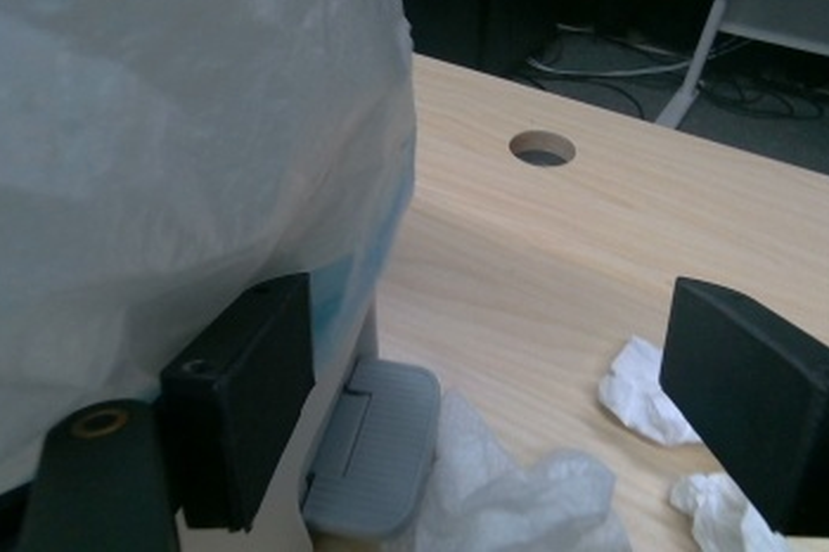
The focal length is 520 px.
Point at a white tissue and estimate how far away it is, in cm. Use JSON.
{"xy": [631, 394], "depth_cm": 22.4}
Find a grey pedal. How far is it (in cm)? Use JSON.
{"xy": [370, 472], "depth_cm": 18.5}
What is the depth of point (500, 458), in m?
0.218
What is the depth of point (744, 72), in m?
1.957
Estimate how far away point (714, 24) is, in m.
1.661
